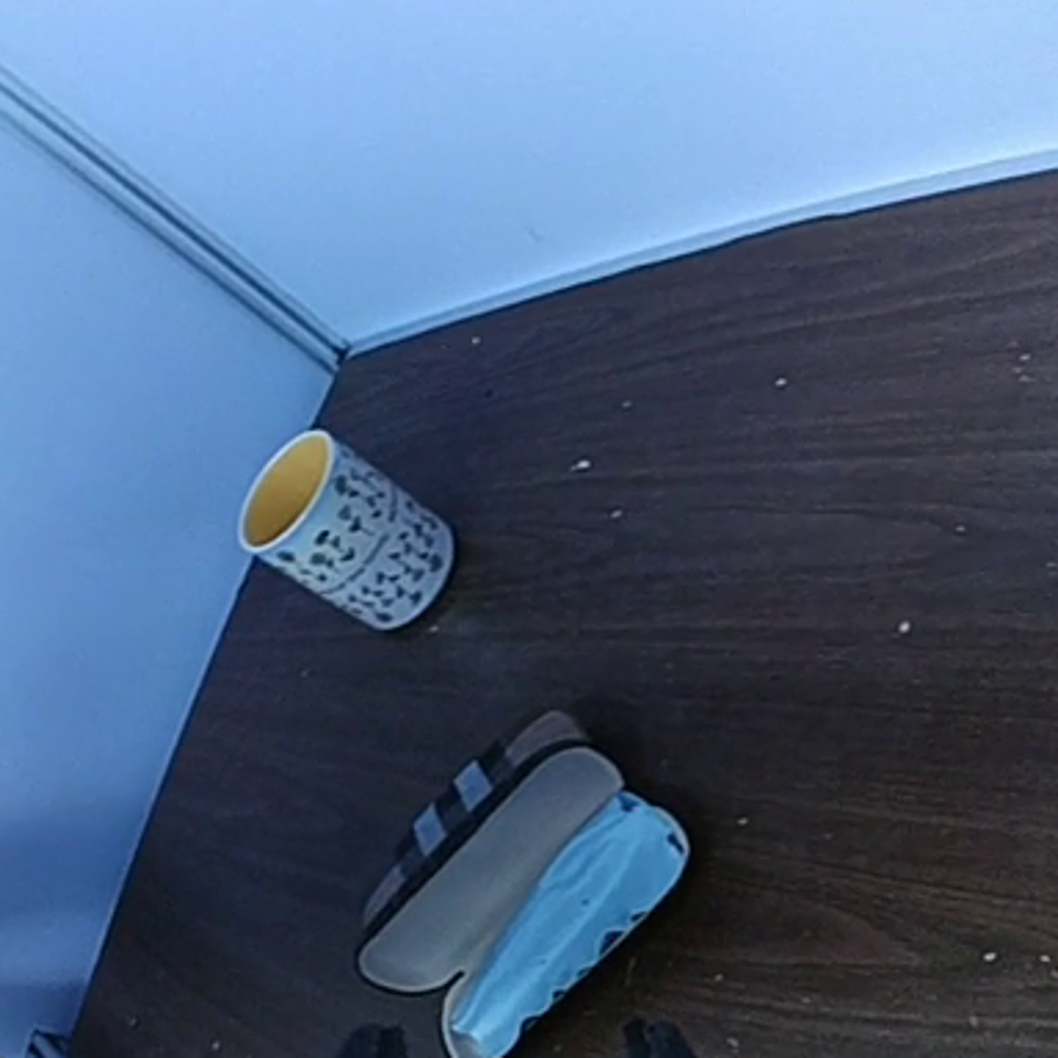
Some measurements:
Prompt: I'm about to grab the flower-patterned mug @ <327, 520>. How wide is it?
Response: ~85 mm

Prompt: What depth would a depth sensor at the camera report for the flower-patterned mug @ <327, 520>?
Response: ~552 mm

